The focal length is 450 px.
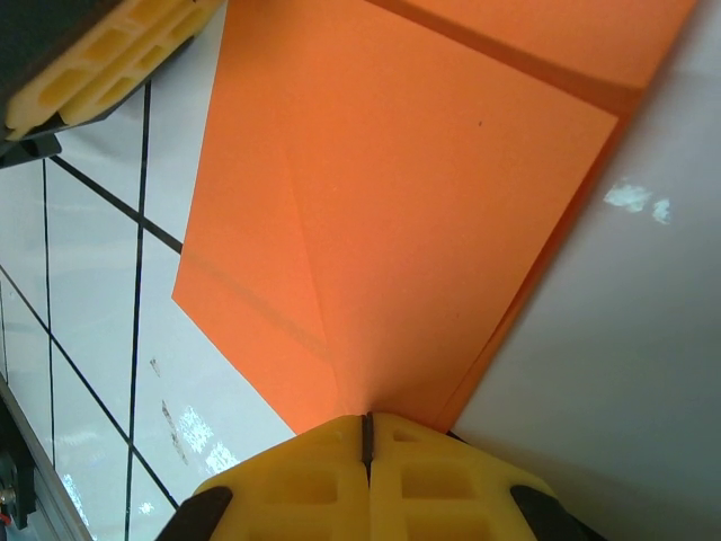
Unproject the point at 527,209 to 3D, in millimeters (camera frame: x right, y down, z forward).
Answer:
(25, -10, 67)

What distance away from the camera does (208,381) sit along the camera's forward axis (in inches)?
5.41

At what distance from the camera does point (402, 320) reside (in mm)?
86

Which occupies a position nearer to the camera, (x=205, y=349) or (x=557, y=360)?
(x=557, y=360)

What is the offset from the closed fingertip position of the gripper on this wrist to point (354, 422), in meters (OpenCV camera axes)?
(-0.003, -0.006, -0.008)

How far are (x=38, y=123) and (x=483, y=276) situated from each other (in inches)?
3.23

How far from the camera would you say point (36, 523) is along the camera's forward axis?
1.060 ft

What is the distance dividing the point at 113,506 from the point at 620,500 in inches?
9.16

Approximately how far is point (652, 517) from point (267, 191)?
9.4 centimetres

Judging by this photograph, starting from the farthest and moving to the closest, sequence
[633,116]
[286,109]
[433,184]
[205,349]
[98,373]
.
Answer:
1. [98,373]
2. [205,349]
3. [286,109]
4. [433,184]
5. [633,116]

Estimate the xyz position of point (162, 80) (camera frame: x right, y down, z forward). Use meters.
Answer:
(-0.058, -0.057, 0.130)

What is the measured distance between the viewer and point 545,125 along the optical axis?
0.06 m

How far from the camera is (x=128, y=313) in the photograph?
169 mm

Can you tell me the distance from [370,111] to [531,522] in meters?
0.07

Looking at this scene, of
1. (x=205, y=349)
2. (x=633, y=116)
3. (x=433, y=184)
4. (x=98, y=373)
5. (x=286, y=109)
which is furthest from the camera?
(x=98, y=373)

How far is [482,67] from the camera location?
0.07 meters

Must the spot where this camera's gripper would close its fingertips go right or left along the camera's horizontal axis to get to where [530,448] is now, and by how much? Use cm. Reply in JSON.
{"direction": "right", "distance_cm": 2.6}

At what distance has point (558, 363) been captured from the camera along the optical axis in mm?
68

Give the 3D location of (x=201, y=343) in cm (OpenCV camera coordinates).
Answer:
(-4.9, 2.1, 13.7)

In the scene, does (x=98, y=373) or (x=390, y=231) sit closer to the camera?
(x=390, y=231)

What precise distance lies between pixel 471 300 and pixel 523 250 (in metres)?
0.01

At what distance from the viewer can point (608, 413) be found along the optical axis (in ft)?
0.21

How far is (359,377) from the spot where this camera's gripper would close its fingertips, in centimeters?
1.3

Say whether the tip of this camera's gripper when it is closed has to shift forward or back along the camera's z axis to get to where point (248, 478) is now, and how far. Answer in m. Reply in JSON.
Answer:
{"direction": "back", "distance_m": 0.027}

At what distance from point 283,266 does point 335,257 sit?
0.056ft

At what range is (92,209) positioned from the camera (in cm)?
17.8
